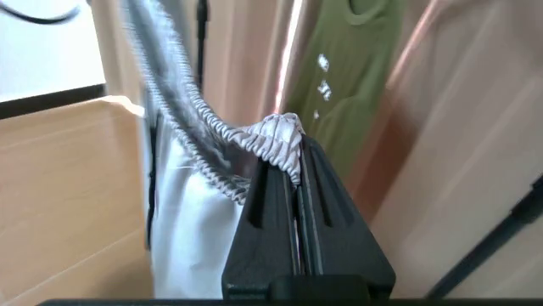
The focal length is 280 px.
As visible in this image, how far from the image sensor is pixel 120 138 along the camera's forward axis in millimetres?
1417

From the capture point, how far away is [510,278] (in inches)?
23.34

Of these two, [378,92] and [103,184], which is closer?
[378,92]

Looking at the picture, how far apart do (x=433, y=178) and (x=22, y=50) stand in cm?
195.4

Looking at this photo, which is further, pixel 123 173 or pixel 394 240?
pixel 123 173

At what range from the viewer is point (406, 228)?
0.702m

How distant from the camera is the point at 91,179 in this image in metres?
1.193

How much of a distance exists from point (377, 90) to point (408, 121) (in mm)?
93

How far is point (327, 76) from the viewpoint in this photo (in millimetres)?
653

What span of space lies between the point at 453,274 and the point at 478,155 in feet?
0.764

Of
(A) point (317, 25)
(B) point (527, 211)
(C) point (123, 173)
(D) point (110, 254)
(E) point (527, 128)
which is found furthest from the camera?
(C) point (123, 173)

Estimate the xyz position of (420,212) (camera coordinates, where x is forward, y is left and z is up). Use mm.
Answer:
(659, -359, -142)

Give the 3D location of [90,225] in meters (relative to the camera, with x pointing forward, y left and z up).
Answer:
(1.019, 0.672, -0.272)

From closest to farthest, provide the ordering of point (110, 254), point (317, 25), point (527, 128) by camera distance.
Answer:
point (527, 128), point (317, 25), point (110, 254)

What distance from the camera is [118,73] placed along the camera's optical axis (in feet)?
4.243

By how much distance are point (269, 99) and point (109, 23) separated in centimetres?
86.1

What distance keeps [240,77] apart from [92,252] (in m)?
0.781

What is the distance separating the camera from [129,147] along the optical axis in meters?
1.373

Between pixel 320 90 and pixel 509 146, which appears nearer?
pixel 509 146

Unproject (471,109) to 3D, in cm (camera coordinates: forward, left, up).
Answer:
(51.5, -37.7, 8.2)

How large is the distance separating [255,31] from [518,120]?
573mm

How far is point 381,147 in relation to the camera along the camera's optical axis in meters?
0.661

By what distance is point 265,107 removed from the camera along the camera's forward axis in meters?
0.799
